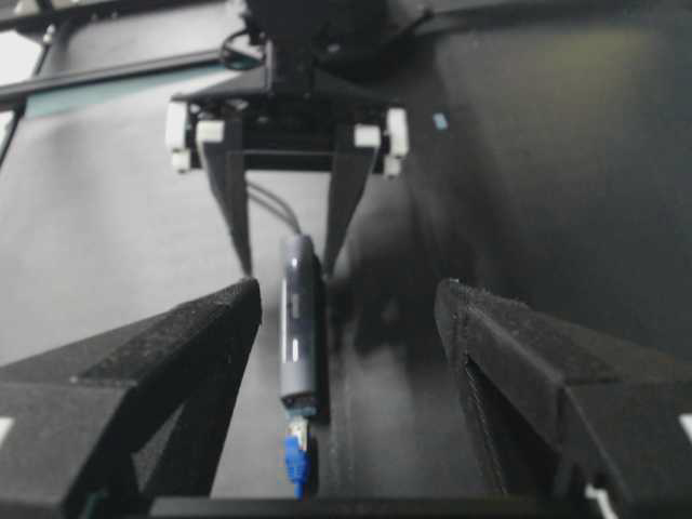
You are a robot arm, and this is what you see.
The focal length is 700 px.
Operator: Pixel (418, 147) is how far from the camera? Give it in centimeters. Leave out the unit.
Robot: 56.2
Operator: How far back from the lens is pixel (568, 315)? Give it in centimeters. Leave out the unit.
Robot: 43.6
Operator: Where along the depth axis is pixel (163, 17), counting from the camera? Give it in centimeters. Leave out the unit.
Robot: 74.3
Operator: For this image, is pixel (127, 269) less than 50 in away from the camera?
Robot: Yes
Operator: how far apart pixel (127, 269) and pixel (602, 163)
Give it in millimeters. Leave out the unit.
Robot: 359
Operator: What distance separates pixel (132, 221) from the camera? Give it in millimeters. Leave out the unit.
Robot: 549
